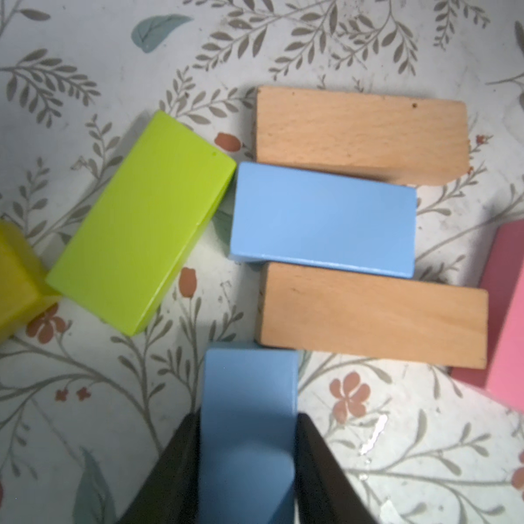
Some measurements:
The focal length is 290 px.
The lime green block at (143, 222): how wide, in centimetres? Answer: 3.1 cm
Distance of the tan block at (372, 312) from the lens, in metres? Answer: 0.094 m
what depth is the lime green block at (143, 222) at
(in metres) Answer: 0.090 m
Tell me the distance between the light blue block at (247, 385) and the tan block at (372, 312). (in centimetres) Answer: 4.5 cm
